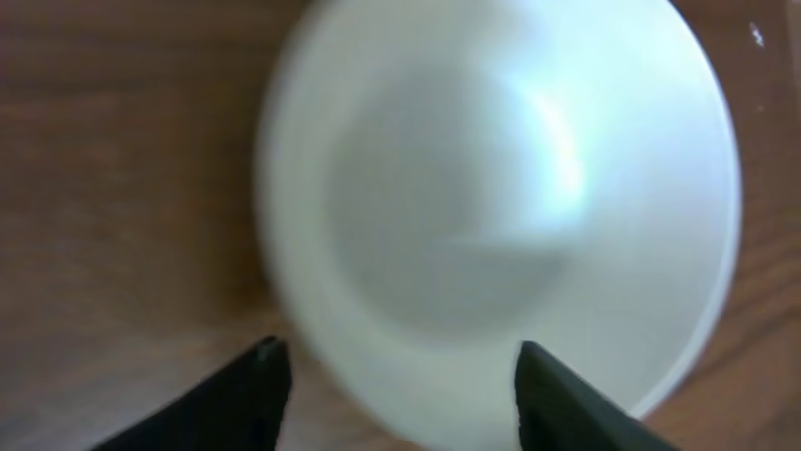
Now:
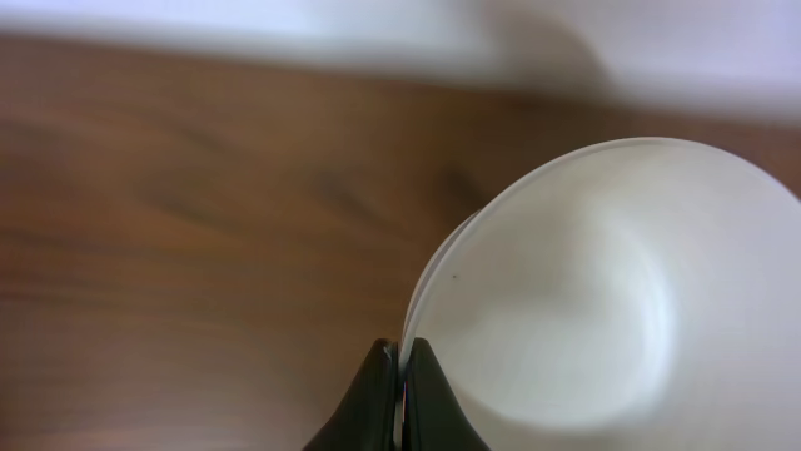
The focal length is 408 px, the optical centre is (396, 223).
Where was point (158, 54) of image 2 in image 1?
out of view
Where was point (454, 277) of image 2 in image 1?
moved
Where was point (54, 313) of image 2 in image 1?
out of view
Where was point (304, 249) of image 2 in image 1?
out of view
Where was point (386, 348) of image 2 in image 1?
on the gripper
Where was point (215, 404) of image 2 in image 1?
out of view
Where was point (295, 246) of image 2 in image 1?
out of view
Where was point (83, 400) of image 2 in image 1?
out of view
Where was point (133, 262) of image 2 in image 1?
out of view
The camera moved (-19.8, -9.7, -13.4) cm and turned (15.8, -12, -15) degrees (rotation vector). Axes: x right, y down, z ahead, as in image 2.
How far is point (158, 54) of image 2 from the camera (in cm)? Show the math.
Match in image 1: out of view, so can't triangulate
Depth ≈ 26.5 cm
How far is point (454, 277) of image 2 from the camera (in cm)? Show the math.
Match in image 1: it moved, so can't triangulate
Depth ≈ 11.7 cm
